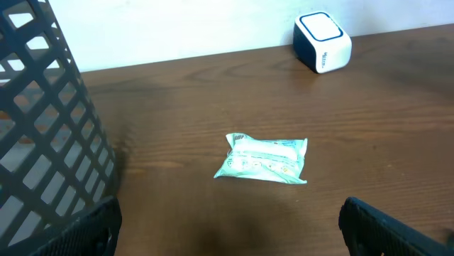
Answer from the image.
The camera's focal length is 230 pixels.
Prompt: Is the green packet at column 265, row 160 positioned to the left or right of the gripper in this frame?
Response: Right

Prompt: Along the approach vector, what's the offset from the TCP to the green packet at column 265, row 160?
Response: 19.6 centimetres

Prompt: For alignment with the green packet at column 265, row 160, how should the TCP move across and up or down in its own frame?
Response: Right: 5.0 centimetres, down: 10.8 centimetres

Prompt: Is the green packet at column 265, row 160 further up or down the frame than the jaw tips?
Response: Up

